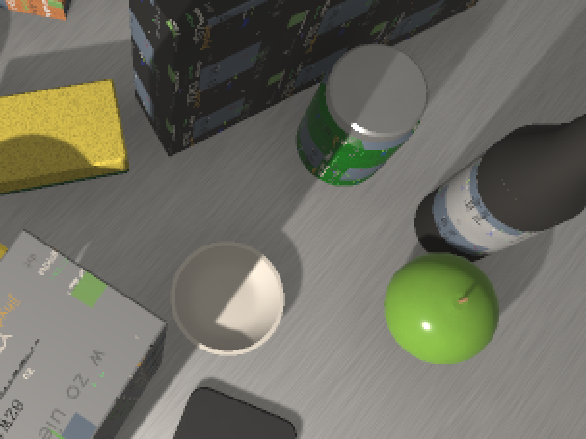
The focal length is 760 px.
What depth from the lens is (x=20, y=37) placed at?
56.6cm

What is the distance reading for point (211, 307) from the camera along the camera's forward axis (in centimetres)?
54.1

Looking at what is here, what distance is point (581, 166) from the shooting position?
0.404m

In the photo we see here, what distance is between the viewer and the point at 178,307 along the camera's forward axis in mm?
525

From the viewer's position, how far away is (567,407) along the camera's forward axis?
57.4 cm

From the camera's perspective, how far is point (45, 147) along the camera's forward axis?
20.32 inches

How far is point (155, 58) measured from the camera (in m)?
0.442

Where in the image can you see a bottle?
(538, 176)
